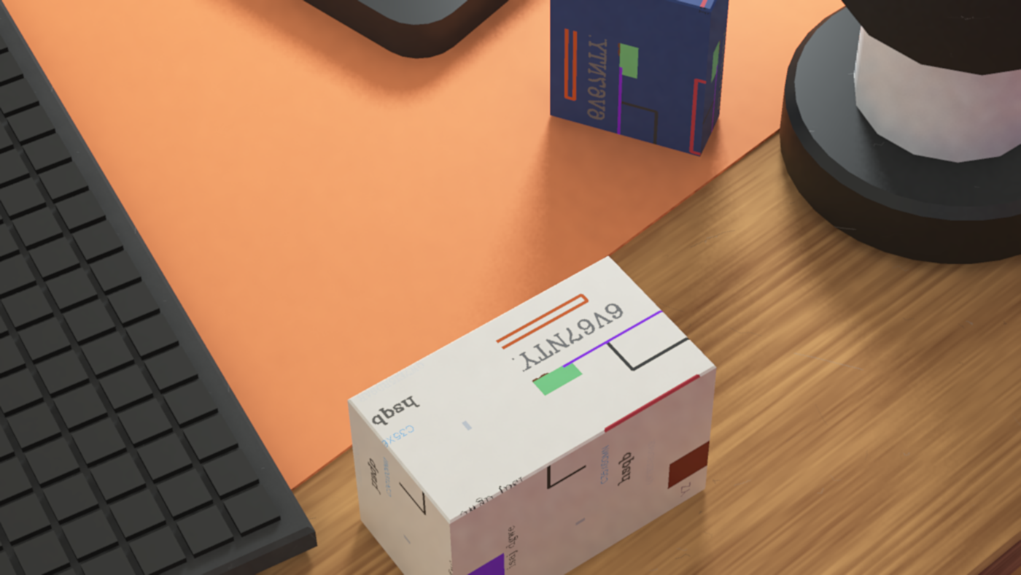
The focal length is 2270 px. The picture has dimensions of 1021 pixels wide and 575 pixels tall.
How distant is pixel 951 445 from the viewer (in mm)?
880

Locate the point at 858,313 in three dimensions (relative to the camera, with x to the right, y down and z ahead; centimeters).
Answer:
(14.1, 1.1, 92.3)

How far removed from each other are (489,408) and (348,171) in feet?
0.685

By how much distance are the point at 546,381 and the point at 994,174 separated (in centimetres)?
23.1

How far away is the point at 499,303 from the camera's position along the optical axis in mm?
926

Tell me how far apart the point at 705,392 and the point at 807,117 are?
17.5 cm

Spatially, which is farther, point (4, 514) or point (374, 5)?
point (374, 5)

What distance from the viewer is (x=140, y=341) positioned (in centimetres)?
89.4

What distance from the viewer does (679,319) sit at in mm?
922

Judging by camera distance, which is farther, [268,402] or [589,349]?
[268,402]

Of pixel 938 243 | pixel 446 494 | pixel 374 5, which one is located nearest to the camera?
pixel 446 494

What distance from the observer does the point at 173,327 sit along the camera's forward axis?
35.52 inches

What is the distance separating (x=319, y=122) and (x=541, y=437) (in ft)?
0.844

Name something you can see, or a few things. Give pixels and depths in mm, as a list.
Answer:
- box (535,434): 791 mm

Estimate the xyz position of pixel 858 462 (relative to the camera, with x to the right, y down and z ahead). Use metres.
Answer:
(0.134, 0.068, 0.875)

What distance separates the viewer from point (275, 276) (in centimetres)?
93.7

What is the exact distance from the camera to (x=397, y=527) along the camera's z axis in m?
0.822

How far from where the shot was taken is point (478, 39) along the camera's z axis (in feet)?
3.365
